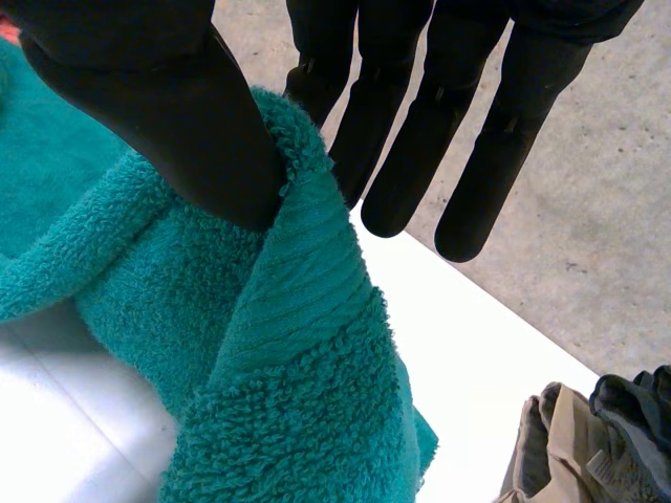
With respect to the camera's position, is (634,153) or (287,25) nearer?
(634,153)

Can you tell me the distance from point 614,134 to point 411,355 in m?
0.407

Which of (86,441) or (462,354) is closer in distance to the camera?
(86,441)

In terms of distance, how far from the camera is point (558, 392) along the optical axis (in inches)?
14.88

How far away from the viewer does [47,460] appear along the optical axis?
0.184m

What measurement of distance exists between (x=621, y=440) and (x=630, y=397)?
50 mm

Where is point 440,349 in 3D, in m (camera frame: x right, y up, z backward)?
(0.113, -0.105, -0.427)

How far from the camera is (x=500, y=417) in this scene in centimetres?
38.2

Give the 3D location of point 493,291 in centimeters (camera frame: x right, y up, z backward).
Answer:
(25.1, -6.8, -64.2)

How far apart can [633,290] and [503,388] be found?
0.281m

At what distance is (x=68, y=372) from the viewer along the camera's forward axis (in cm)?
21.8

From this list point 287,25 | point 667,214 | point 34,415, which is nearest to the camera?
point 34,415

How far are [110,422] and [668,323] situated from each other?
0.659 m

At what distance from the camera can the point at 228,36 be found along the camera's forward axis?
74.8cm

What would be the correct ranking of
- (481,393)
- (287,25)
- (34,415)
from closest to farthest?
(34,415), (481,393), (287,25)

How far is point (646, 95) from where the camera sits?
1.660 feet

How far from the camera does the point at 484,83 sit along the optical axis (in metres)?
0.581

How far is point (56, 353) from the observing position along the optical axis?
0.728 ft

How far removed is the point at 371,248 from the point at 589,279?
0.316 m

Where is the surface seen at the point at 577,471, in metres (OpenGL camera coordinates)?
(0.164, -0.149, -0.274)

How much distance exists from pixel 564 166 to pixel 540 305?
0.206 meters

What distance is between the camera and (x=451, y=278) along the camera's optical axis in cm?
61.6

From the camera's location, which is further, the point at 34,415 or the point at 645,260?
the point at 645,260
